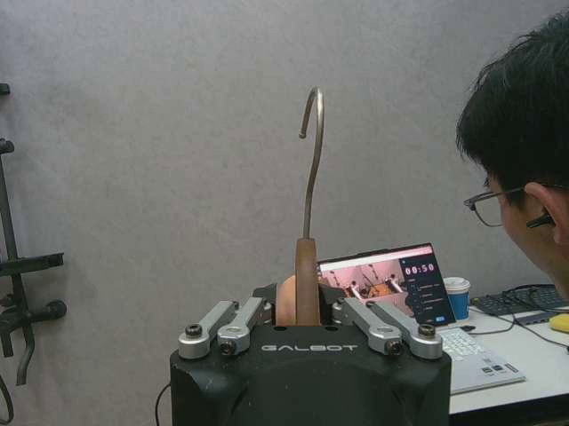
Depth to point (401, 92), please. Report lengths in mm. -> 1139 millimetres
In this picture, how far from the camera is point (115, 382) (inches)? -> 44.5 inches
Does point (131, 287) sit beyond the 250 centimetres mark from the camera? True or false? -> false
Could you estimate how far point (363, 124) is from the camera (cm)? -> 113.8 centimetres
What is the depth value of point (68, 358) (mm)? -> 1122 millimetres
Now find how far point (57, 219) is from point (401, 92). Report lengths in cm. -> 119.0 centimetres
